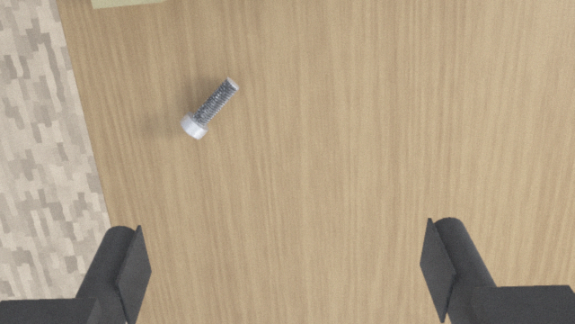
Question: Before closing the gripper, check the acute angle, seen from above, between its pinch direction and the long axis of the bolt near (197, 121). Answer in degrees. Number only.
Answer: 45

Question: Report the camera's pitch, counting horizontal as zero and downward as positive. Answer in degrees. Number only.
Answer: 68

